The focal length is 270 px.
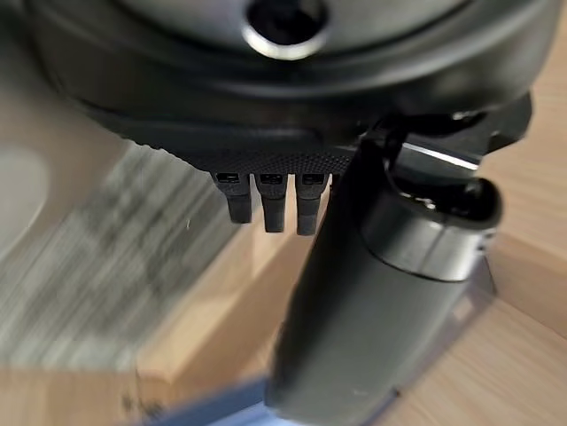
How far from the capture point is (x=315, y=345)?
88 mm

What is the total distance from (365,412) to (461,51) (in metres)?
0.11

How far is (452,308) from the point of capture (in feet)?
0.23

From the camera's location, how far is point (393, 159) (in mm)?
62

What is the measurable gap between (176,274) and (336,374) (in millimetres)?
716

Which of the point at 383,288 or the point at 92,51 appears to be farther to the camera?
the point at 383,288

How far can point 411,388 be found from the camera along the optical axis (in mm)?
590

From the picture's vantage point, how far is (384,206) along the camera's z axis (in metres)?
0.06

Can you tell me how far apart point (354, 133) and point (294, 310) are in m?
0.06

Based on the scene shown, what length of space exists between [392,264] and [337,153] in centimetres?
3.6

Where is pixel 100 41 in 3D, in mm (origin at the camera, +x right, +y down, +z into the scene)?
(-32, -29, 43)

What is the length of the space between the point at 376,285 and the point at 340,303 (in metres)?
0.01

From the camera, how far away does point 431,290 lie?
6.4 cm

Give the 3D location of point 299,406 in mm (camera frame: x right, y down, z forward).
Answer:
(1, 67, 97)

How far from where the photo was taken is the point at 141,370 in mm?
721

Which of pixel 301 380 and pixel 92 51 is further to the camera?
pixel 301 380

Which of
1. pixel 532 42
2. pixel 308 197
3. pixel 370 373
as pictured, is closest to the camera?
pixel 532 42

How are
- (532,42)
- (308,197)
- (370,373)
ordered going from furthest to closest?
(308,197) → (370,373) → (532,42)

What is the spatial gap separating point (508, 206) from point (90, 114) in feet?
1.27

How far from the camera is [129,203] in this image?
0.59 metres

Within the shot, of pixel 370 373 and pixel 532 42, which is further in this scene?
pixel 370 373

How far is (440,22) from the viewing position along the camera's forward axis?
0.135 ft

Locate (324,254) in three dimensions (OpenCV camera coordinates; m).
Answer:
(0.008, 0.009, 0.077)
